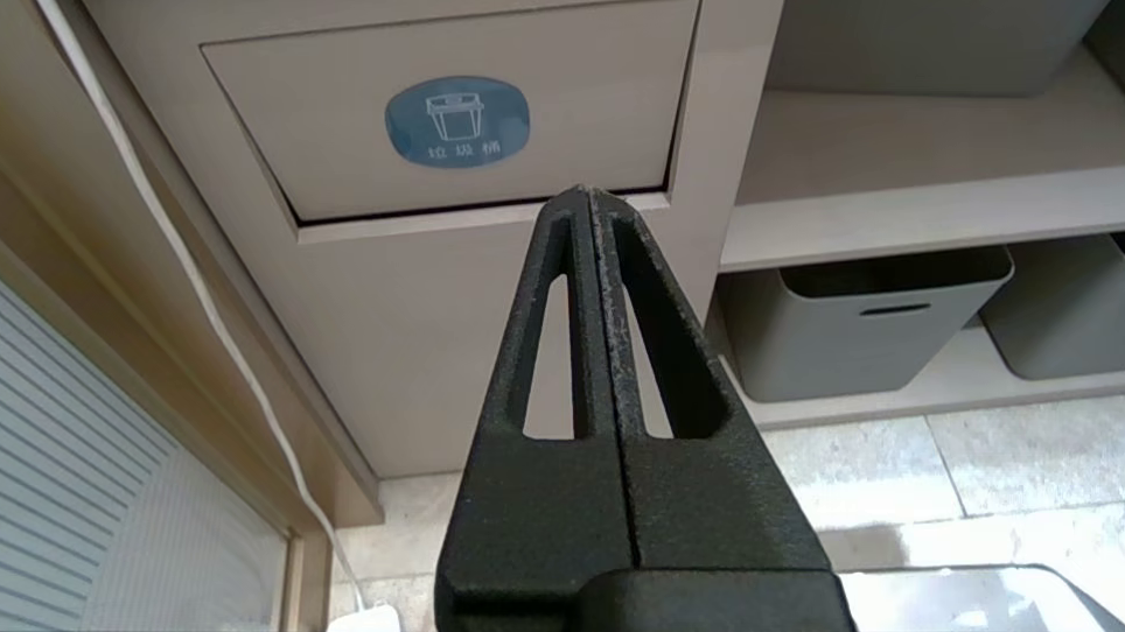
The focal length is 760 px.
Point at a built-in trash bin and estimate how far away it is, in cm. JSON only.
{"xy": [840, 324], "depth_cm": 87.5}
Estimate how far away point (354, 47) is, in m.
0.464
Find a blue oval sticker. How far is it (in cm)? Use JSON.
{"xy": [456, 118], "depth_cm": 53.4}
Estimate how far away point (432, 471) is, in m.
1.113
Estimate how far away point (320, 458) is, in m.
0.888
